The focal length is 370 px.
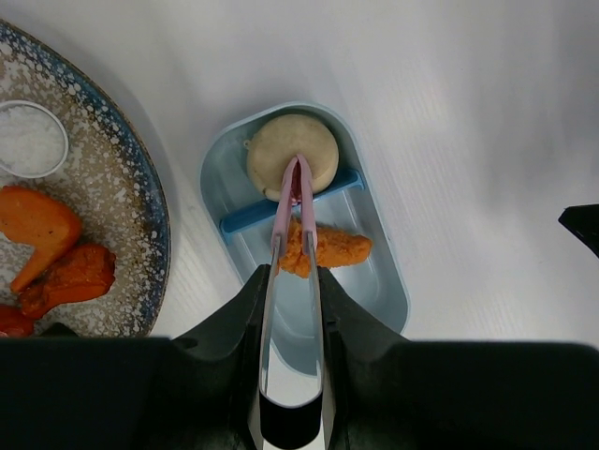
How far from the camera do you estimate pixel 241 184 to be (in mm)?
254

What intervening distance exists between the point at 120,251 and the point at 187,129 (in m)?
0.095

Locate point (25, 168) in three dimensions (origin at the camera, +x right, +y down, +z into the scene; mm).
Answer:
(-155, -34, 203)

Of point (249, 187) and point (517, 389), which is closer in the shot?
point (517, 389)

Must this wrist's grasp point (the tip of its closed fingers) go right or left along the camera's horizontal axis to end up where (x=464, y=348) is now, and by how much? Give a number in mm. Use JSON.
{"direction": "right", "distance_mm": 17}

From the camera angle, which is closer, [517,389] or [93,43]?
[517,389]

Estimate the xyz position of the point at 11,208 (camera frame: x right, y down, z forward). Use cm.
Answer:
(-16.9, -1.2, 21.1)

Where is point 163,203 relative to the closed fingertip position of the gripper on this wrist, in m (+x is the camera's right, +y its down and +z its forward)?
(-0.086, -0.035, 0.083)

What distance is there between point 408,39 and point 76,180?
0.241 m

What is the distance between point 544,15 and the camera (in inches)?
10.31

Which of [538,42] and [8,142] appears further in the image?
[538,42]

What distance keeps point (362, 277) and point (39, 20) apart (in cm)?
27.0

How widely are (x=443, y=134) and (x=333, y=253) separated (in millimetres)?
124

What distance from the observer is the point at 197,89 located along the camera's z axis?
23.5 cm

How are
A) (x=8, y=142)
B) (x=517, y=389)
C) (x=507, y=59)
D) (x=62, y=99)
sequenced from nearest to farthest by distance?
(x=517, y=389), (x=8, y=142), (x=62, y=99), (x=507, y=59)

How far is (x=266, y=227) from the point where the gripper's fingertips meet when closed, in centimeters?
12.0

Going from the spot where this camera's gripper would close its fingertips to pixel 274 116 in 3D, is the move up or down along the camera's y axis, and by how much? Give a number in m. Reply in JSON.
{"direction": "up", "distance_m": 0.093}

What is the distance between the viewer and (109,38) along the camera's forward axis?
0.719 feet

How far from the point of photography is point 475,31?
0.256 m

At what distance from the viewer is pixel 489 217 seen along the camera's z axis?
0.298 m

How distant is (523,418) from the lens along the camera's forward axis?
3.0cm

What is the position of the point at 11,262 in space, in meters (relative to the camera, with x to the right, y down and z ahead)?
(-0.191, 0.023, 0.239)

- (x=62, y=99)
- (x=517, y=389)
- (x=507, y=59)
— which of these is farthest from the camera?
(x=507, y=59)

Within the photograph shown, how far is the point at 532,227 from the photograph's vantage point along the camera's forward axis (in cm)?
30.7

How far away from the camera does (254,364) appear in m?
0.078

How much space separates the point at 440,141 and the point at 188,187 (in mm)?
187

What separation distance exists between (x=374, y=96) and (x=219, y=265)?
0.165m
